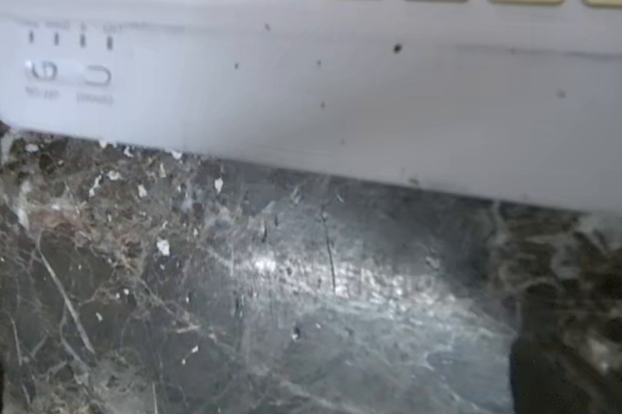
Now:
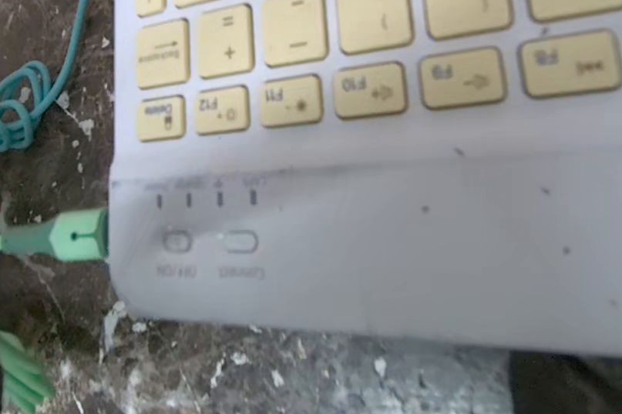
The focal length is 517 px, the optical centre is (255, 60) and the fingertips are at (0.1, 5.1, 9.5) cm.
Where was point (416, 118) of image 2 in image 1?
out of view
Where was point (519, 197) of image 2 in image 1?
[301, 65]
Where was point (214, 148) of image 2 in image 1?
out of view
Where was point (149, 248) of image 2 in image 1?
[20, 73]
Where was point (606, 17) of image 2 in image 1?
out of view
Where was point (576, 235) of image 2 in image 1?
[331, 95]
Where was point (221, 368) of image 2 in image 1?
[98, 182]
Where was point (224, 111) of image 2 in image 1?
out of view
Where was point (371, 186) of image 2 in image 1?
[200, 44]
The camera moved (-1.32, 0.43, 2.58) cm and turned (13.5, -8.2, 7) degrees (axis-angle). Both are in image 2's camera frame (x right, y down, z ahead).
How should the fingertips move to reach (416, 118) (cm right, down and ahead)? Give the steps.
In image 1: out of view, so can't triangulate
Depth by eye ~ 9.3 cm
Right of the camera = (x - centre x) * depth / focal length = (416 - 255) * 9.3 / 517 = 2.9 cm
Down from the camera = (y - centre y) * depth / focal length = (118 - 60) * 9.3 / 517 = 1.0 cm
Offset = (right, down, depth) - fingertips = (2.9, 1.0, 9.3) - (0.1, 5.1, 9.5) = (2.8, -4.1, -0.2) cm
Between the fingers? no
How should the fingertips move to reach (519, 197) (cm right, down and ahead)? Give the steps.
In image 1: (301, 65)
Lens distortion: small
With the camera's turn undone = (301, 65) rotated by (-13.5, 8.2, -7) degrees = (388, 180)
Disparity in x = 388 - 519 = -131 px
Pixels from centre = 388 - 255 = 133 px
Depth = (focal length * move right - pixels from centre * move ahead) / disparity = (517 * (-1.32) - 133 * 2.58) / (-131) = (-682.44 - 343.14) / (-131) = -1025.58 / (-131) = 7.8 cm
Right of the camera ~ 4.0 cm
Down from the camera ~ 1.9 cm
Offset = (right, down, depth) - fingertips = (4.0, 1.9, 7.8) - (0.1, 5.1, 9.5) = (3.9, -3.2, -1.7) cm
Between the fingers? no
